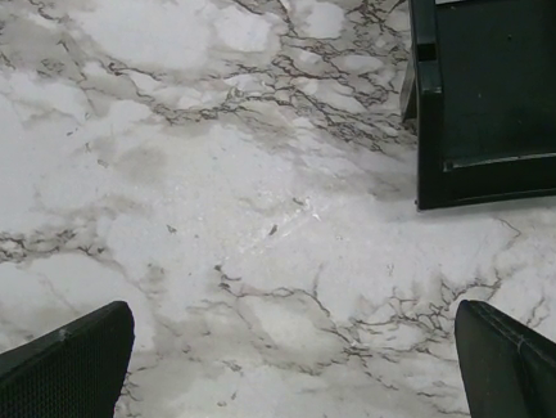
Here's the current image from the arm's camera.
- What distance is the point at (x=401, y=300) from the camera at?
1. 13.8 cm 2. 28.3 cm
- 2
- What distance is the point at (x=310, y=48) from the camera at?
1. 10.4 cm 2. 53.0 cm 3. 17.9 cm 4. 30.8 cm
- 4
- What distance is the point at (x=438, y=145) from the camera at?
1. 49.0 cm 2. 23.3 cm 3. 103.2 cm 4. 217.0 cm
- 2
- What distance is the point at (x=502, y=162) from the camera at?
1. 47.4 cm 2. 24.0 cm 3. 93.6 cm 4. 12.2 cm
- 2
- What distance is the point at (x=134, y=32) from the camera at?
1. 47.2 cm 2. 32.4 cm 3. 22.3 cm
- 2
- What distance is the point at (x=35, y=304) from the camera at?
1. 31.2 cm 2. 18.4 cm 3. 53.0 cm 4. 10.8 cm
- 1
